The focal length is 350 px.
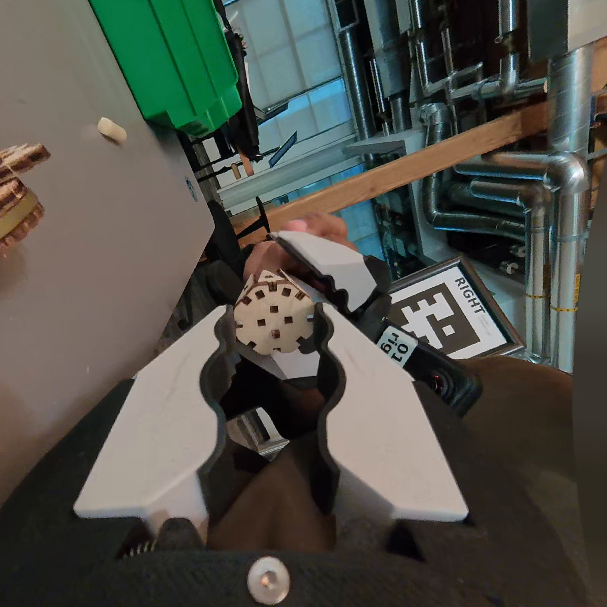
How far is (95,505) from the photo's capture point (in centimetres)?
5.7

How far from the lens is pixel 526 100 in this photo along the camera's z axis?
10.302ft

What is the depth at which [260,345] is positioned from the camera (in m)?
0.14

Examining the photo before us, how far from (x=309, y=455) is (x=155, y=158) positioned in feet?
1.03

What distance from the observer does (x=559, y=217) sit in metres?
2.39

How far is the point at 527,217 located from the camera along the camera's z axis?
2.67 meters

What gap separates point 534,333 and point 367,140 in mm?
3388

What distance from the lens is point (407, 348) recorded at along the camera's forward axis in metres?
0.27

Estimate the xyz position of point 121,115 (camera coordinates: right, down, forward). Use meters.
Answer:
(-0.152, -0.151, 0.298)

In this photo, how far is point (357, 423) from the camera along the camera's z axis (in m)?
0.08

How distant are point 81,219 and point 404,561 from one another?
0.19 meters

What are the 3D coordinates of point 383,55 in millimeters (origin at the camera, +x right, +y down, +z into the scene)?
(948, -2985, 4830)

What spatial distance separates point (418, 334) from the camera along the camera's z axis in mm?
790

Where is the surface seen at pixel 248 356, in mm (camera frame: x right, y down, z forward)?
(-28, 28, 171)

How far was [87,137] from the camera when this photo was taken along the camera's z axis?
216mm

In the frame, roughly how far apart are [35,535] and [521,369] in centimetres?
36.5
